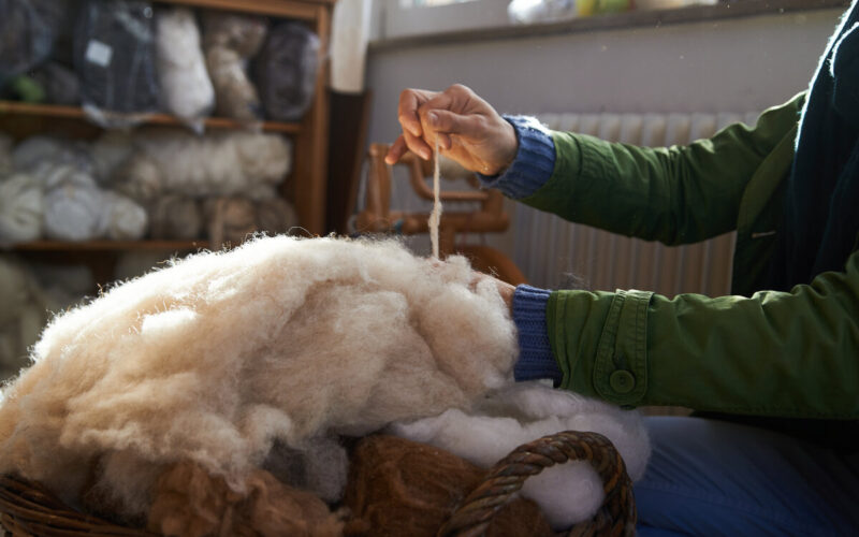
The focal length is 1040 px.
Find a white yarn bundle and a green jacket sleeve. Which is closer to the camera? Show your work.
White yarn bundle: pixel (535, 423), depth ~ 81.2 cm
Green jacket sleeve: pixel (661, 179), depth ~ 115.3 cm
Comparison: 81.2 < 115.3
Answer: white yarn bundle
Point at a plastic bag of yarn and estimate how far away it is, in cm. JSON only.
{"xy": [183, 67], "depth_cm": 207.9}
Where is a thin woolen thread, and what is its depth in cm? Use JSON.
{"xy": [435, 205], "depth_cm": 96.8}
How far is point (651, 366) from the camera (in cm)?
80.6
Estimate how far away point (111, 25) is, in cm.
198.9
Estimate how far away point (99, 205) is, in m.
2.09
